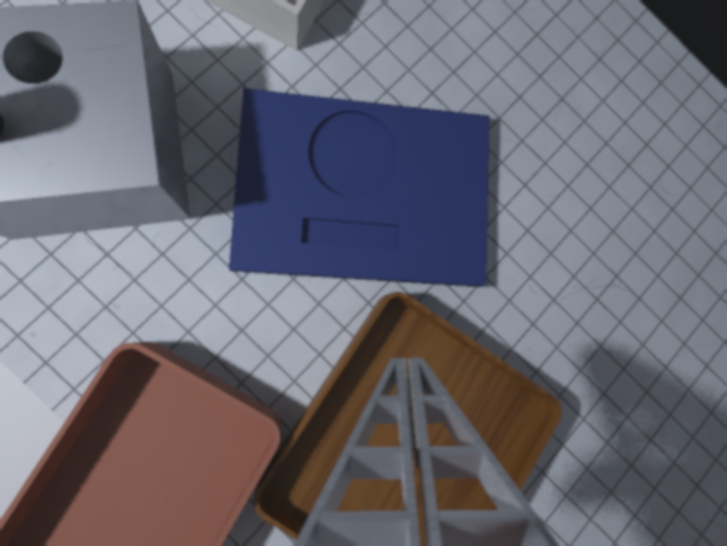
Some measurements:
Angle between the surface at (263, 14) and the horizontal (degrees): 90
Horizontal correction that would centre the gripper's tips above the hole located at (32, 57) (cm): 17
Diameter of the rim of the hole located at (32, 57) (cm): 2
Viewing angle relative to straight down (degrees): 10
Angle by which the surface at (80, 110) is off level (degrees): 0
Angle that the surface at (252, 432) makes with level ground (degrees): 0
